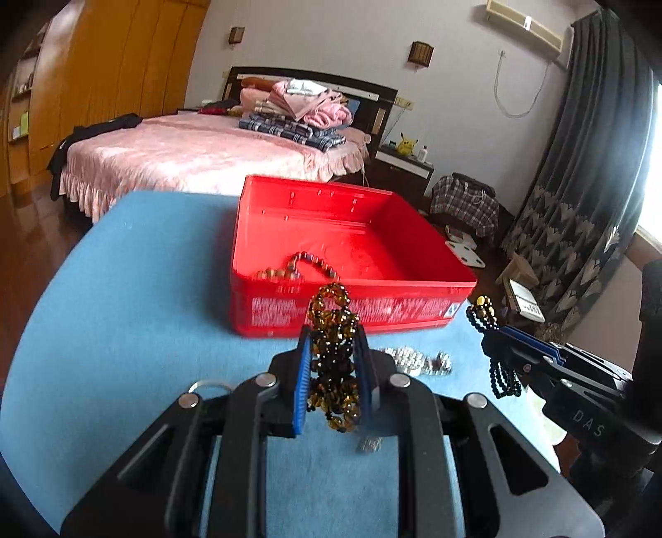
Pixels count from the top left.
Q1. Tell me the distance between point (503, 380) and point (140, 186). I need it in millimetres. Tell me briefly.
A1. Point (503, 380) and point (140, 186) are 864 millimetres apart.

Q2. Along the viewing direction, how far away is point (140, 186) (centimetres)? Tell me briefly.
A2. From the lens, point (140, 186) is about 56 centimetres away.

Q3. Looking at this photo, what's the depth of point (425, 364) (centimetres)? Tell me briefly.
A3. From the lens, point (425, 364) is about 22 centimetres away.

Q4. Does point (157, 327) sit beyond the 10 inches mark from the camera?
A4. no

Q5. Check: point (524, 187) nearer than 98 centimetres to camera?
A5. no

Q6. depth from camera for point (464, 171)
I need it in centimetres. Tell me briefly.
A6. Point (464, 171) is at a depth of 202 centimetres.

